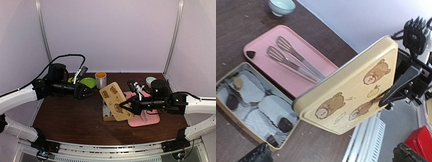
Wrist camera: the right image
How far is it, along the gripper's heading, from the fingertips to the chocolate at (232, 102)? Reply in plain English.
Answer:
In the gripper's forward direction, the gap from the tips to the chocolate at (232, 102) measures 170 mm.
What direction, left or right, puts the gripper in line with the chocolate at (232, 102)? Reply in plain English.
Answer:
Relative to my fingers, the chocolate at (232, 102) is on my left.
